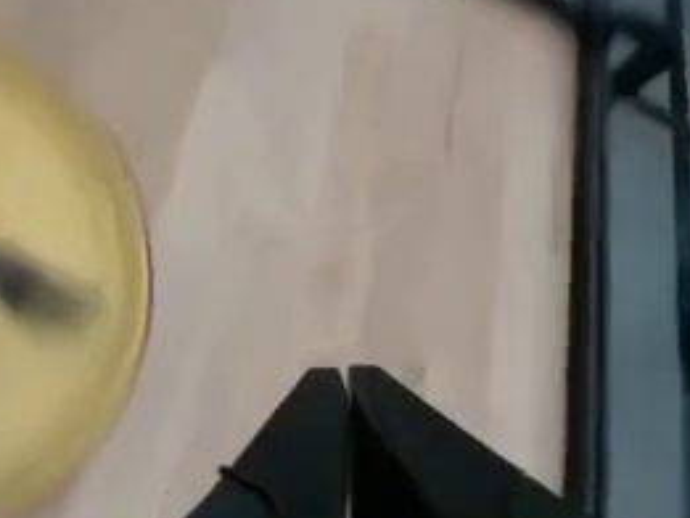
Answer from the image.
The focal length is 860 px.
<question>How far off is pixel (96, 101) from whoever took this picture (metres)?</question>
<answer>0.477 metres</answer>
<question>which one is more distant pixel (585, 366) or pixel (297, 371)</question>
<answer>pixel (585, 366)</answer>
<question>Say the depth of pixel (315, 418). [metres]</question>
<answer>0.087 metres</answer>
